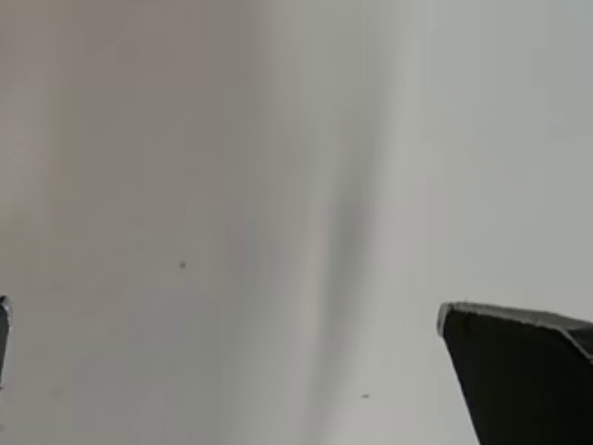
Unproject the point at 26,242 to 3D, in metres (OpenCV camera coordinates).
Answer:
(-0.049, 0.003, 0.124)

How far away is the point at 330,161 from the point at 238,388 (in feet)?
0.169

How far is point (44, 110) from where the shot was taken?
12.9 centimetres

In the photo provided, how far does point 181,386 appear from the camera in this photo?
135 millimetres

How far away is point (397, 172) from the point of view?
163 mm

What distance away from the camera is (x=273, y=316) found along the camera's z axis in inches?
5.76

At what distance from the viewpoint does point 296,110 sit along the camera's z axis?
0.152m

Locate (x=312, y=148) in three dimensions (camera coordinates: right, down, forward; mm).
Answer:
(3, -15, 154)

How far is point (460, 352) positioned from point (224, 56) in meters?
0.077

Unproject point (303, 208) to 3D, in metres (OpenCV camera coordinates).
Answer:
(0.001, -0.003, 0.152)

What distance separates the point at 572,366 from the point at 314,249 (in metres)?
0.079

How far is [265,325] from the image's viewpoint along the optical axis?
0.145 m

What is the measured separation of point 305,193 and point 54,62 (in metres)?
0.057

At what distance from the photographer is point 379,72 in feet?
0.531

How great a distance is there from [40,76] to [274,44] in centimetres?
4.9

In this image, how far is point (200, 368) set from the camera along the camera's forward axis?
13.8 cm

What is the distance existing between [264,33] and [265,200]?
0.112 ft

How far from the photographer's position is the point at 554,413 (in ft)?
0.263
